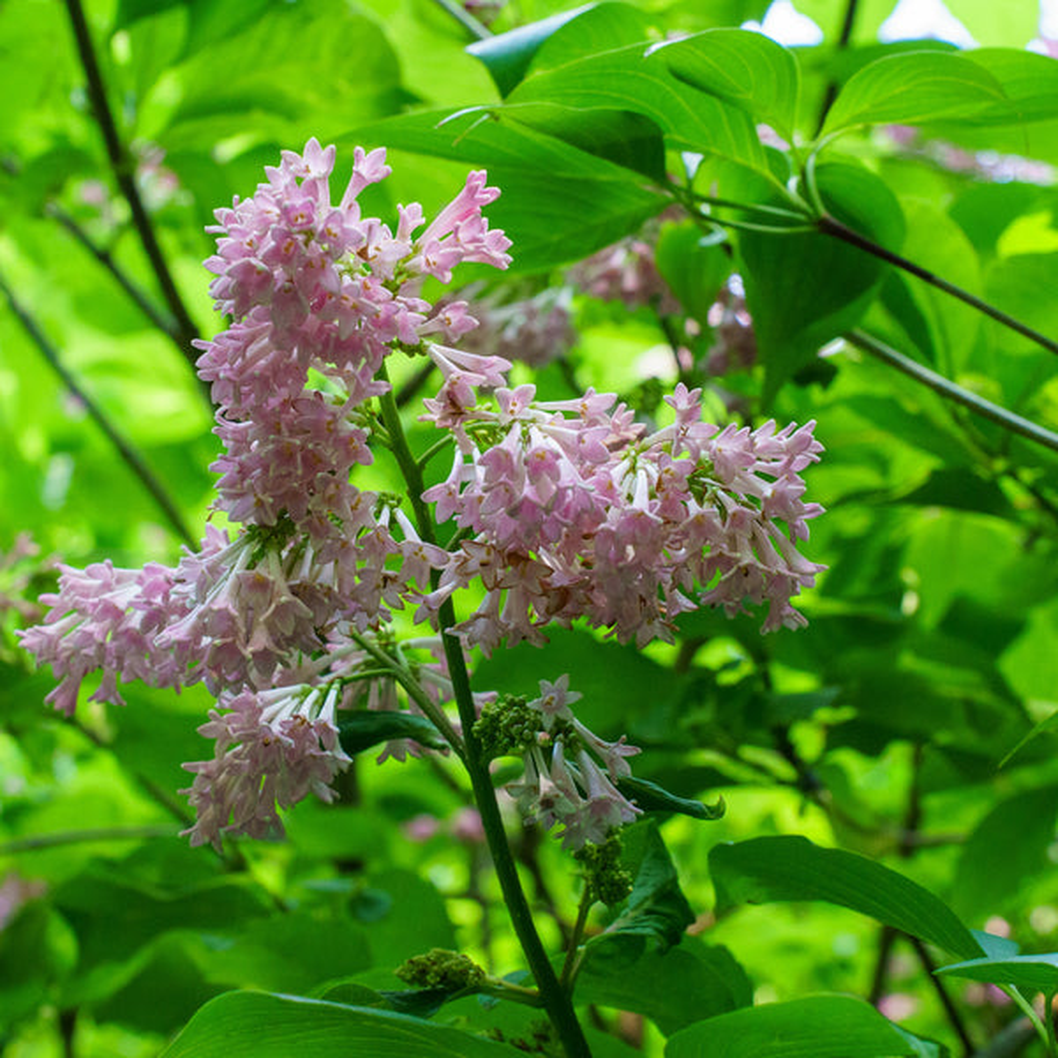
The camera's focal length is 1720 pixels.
The green flower bud at (441, 970) lies at roughly 33.6 cm from the camera.
The estimated depth of the broad green leaf at (318, 1032) from the camera is 30.9 cm.
Measured point to point, the green leaf at (531, 182) and the broad green leaf at (318, 1032) are 21.3 cm apart.
